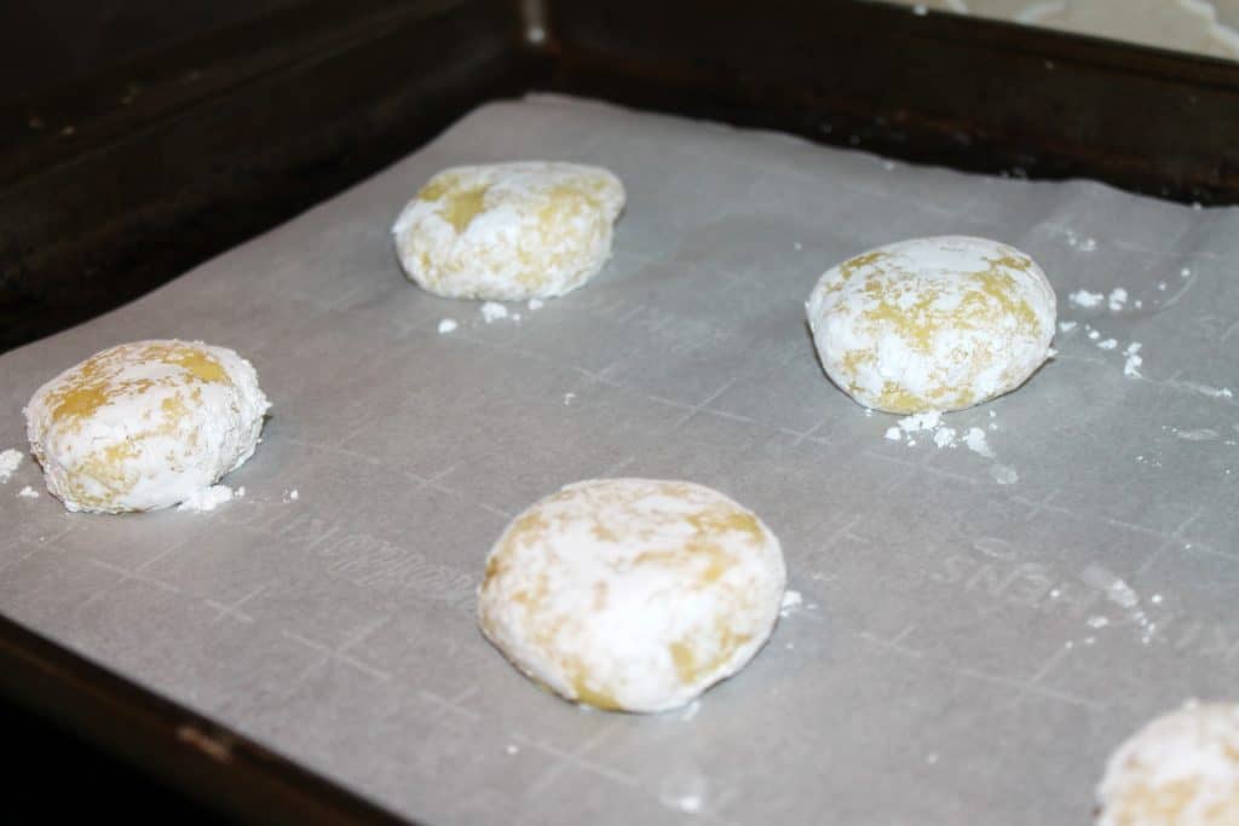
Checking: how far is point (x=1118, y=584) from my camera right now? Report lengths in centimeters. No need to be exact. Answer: 32 centimetres
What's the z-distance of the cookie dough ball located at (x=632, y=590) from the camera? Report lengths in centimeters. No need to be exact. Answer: 30 centimetres
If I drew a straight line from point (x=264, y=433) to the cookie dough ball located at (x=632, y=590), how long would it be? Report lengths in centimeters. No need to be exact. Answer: 9 centimetres
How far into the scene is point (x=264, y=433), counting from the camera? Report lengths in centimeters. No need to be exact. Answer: 37 centimetres
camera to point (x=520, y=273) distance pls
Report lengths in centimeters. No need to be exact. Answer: 39 centimetres
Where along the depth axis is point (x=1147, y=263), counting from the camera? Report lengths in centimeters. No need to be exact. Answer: 39 centimetres
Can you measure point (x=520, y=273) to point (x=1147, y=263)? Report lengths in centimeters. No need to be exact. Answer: 11 centimetres
